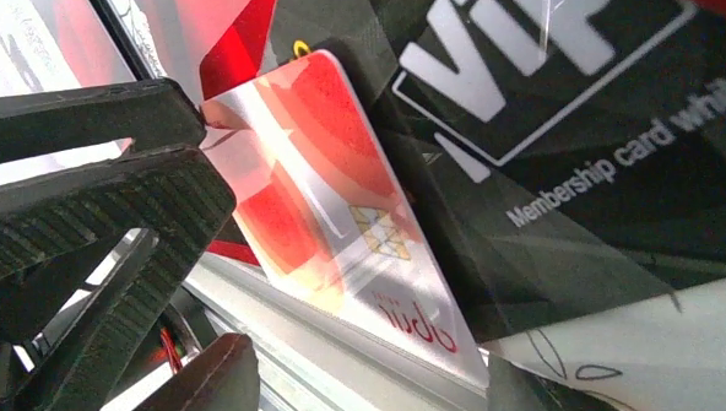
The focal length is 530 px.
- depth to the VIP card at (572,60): 4.2 centimeters.
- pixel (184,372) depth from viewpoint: 7.8 centimeters.
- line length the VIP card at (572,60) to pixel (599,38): 0.3 centimeters.
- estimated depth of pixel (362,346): 15.4 centimeters.
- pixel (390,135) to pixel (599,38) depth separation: 2.6 centimeters.
